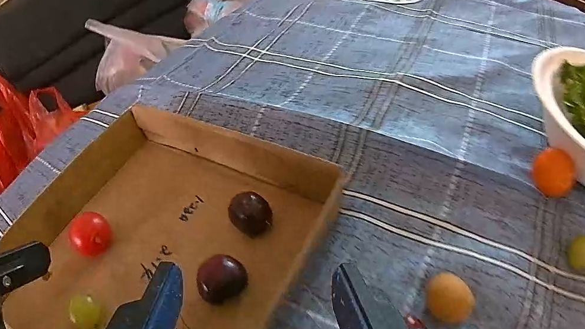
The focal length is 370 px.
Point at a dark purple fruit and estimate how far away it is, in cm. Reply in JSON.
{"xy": [220, 278], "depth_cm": 19.8}
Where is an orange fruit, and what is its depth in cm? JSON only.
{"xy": [553, 168], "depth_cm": 18.1}
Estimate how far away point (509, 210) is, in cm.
19.7
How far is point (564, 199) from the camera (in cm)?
18.6
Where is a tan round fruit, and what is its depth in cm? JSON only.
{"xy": [451, 302], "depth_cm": 16.0}
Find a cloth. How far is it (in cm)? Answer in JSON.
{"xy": [408, 85], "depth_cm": 29.7}
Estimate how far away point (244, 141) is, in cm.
24.7
